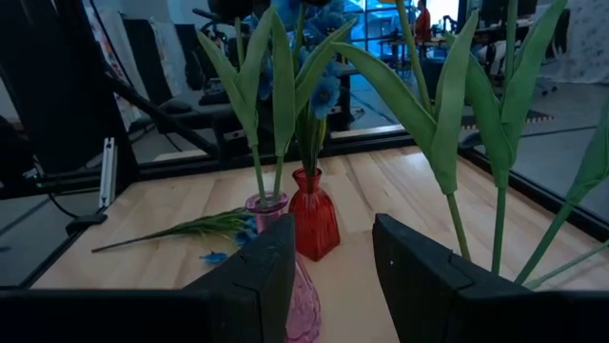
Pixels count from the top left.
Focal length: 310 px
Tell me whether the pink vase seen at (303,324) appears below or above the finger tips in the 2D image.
below
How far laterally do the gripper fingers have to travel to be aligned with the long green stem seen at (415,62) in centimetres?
5.3 cm right
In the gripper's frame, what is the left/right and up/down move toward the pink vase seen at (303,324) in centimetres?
1.5 cm left and 16.7 cm down
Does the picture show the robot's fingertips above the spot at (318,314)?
yes
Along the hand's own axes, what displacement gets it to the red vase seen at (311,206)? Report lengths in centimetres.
0.6 cm left, 11.4 cm down and 24.1 cm forward
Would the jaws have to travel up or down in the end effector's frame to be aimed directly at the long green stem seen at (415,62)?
up
